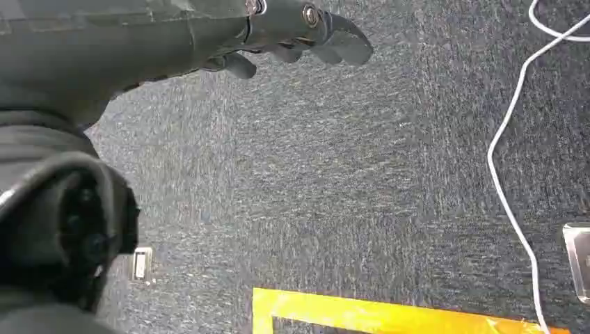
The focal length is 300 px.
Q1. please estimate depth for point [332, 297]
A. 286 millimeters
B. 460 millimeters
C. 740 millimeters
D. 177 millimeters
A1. C.

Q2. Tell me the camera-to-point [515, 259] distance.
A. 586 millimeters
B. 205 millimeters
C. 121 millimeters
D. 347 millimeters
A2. A.

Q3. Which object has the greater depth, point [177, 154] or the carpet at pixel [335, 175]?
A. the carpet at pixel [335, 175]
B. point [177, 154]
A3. B.

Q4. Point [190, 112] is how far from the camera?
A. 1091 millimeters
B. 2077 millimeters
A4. A.

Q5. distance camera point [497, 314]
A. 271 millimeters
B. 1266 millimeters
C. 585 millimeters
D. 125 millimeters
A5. C.

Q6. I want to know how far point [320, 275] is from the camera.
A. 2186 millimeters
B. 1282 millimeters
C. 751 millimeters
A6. C.

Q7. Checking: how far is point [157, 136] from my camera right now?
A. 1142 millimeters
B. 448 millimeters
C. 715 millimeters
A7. A.

